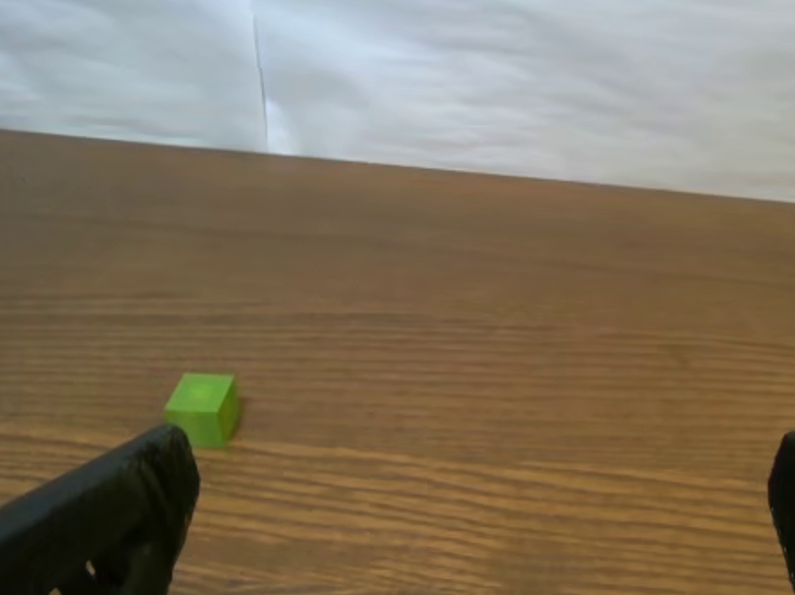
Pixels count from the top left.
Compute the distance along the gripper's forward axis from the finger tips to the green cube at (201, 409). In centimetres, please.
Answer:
The approach-axis offset between the TCP and the green cube at (201, 409) is 15 centimetres.
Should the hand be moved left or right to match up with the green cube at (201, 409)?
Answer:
Relative to the end effector, the green cube at (201, 409) falls on the left.
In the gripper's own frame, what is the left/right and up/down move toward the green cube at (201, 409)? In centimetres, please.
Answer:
To center the green cube at (201, 409) on the tool axis, the gripper moves 14 centimetres left and 12 centimetres down.
